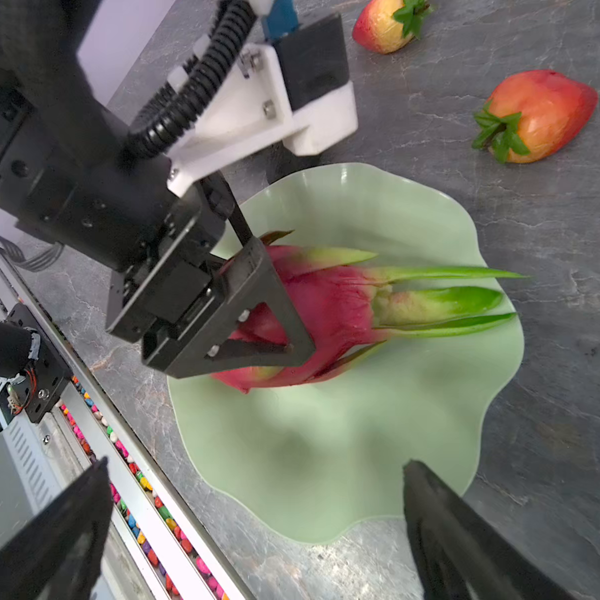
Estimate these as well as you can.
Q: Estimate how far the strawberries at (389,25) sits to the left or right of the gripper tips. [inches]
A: Right: 5.1 inches.
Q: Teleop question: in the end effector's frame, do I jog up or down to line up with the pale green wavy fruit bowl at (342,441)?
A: Down.
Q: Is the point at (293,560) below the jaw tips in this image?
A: Yes.
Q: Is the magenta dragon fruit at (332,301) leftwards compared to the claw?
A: No.
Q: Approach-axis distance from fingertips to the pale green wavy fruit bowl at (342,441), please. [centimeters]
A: 10.0 centimeters.
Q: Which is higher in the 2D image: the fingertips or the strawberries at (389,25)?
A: The strawberries at (389,25).
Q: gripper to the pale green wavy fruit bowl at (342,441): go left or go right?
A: Right.
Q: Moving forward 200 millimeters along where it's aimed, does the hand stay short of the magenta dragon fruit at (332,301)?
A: No.
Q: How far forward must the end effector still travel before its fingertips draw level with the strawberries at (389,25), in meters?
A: 0.321 meters.
